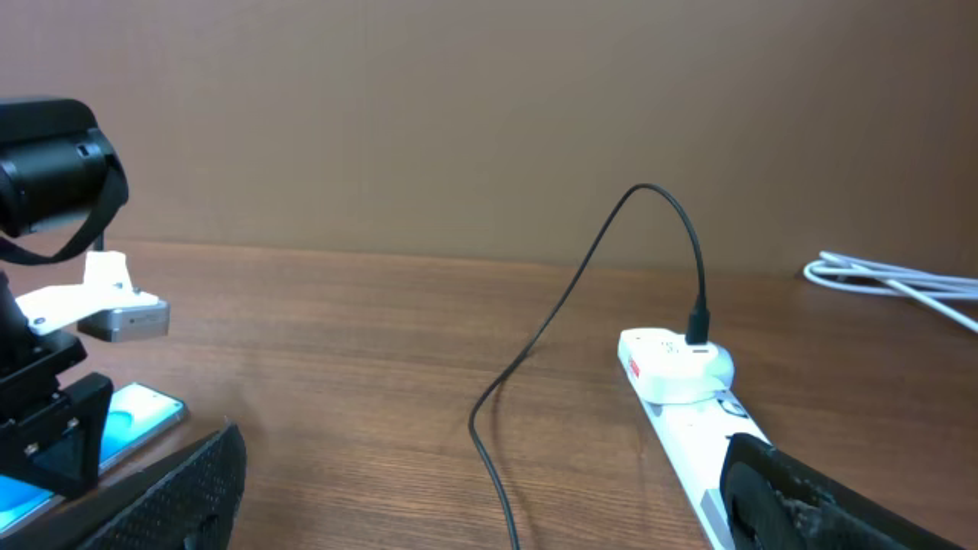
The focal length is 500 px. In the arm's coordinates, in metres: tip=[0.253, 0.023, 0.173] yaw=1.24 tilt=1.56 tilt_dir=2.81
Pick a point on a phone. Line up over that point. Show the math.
Phone: at (147, 411)
Where the gripper would land: below the picture
Offset right in the picture ≈ -0.252 m
Offset up in the picture ≈ 0.216 m
Picture right, in the arm's axes = (cos(yaw), sin(yaw)) = (cos(1.24), sin(1.24)) = (0.325, 0.946)
Picture up, in the arm's axes = (-sin(yaw), cos(yaw)) = (-0.946, 0.325)
Move = offset right * picture right + offset up * picture up = -0.252 * (0.325, 0.946) + 0.216 * (-0.946, 0.325) = (-0.286, -0.168) m
New position = tip + move = (0.253, 0.023) + (-0.286, -0.168) = (-0.033, -0.145) m
Distance to move = sqrt((-0.286)^2 + (-0.168)^2) = 0.332 m
Lined up before the move (within 0.02 m)? 0.332 >= 0.02, so no
